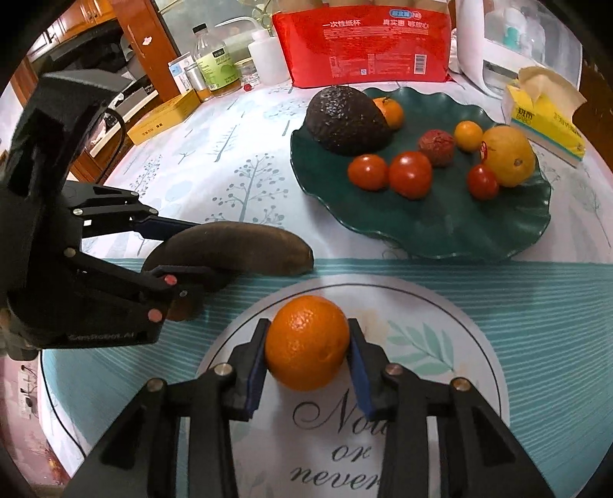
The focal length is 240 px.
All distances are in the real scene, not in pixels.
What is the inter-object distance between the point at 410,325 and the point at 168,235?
17.4 cm

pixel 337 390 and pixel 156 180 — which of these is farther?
pixel 156 180

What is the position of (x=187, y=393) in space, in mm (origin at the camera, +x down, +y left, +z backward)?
(48, 44, -68)

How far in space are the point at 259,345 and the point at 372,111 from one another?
184mm

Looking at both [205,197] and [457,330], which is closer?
[457,330]

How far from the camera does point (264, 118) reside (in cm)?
27.6

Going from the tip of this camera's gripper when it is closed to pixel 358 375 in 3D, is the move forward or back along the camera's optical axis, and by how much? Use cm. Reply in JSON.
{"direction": "back", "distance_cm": 4.3}

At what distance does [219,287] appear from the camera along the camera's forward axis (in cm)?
15.3

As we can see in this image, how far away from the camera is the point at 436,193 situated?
0.152 m

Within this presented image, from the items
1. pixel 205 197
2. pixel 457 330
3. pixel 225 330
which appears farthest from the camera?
pixel 205 197

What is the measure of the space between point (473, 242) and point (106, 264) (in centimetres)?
20.7

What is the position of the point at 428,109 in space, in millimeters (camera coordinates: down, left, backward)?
(-180, -142, -202)

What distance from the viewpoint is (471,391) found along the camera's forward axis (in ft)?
0.194

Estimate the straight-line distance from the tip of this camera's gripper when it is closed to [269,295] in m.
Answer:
0.035

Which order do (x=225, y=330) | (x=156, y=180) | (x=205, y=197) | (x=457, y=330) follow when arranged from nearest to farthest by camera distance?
(x=457, y=330) → (x=225, y=330) → (x=205, y=197) → (x=156, y=180)

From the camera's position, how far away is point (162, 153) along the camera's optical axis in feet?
1.044

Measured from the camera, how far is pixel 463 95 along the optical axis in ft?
0.780

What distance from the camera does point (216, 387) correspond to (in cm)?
6.8

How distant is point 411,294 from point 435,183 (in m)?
0.094

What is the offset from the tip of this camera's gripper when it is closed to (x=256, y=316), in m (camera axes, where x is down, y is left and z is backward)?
(-0.003, 0.034, -0.014)

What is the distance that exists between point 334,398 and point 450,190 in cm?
16.6

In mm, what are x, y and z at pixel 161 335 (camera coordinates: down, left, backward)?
(56, 113, -151)

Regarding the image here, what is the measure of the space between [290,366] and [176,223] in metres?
0.130

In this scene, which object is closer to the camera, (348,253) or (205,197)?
(348,253)

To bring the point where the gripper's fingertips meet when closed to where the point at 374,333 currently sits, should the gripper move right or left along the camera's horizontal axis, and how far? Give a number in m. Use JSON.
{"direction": "right", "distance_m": 0.036}

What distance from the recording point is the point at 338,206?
143mm

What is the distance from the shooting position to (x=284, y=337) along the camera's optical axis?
0.311ft
